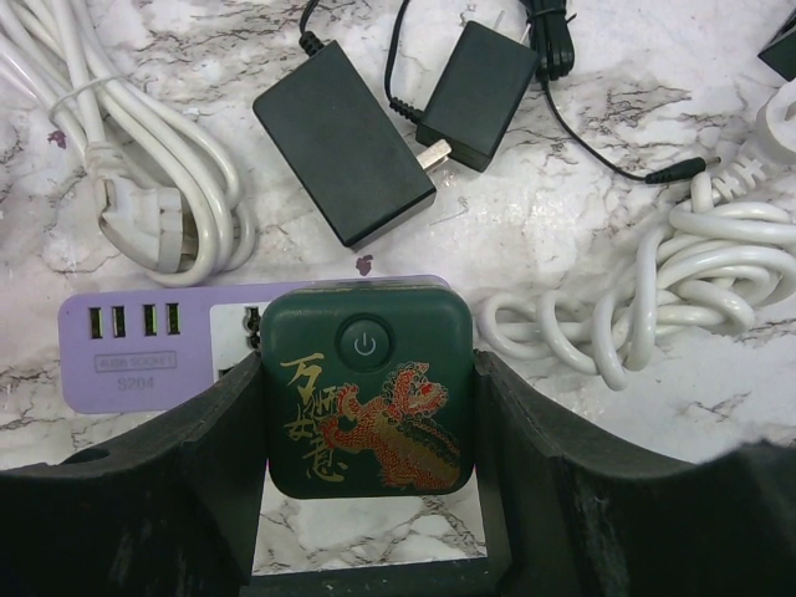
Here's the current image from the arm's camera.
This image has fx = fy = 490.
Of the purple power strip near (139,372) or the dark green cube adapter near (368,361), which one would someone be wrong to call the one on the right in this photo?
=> the purple power strip
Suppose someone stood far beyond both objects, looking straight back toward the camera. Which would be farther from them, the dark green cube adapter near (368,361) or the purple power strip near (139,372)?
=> the dark green cube adapter
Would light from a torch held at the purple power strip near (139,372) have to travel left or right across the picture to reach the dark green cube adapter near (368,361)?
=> right
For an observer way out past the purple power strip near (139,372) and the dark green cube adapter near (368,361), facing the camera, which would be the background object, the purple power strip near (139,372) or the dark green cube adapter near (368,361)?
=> the dark green cube adapter
